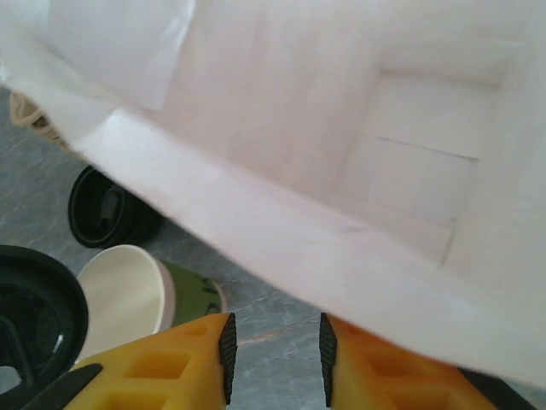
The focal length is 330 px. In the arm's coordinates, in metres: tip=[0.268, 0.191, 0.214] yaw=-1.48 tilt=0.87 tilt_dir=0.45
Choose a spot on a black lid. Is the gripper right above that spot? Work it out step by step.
Black lid: at (108, 217)
Going straight down, the gripper lands at: (372, 324)
Offset right in the image ≈ -0.253 m
Offset up in the image ≈ 0.104 m
Image right, in the arm's axes = (cos(yaw), sin(yaw)) = (cos(-1.48), sin(-1.48)) = (0.091, -0.996)
Image up, in the arm's axes = (-sin(yaw), cos(yaw)) = (0.996, 0.091)
Move = offset right × image right + offset up × image up = -0.253 × (0.091, -0.996) + 0.104 × (0.996, 0.091) = (0.081, 0.261) m
Target = tip + move = (0.268, 0.191) + (0.081, 0.261) = (0.349, 0.452) m
Length of the move = √(0.081² + 0.261²) = 0.273 m
Lined up (within 0.02 m)? 0.273 ≥ 0.02, so no
